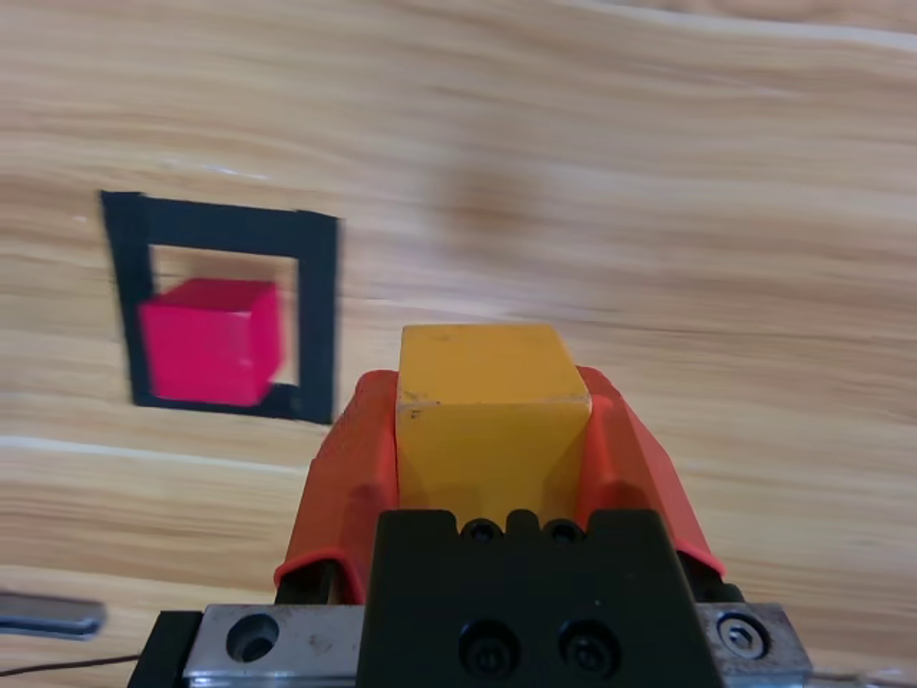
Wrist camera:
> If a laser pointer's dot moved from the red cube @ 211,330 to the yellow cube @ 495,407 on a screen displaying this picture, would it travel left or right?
right
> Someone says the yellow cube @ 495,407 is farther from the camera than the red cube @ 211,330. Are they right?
no
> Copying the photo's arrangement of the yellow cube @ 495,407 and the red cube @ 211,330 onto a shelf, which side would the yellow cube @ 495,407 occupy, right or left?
right
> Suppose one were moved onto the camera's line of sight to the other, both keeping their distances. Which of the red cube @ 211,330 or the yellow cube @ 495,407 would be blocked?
the red cube
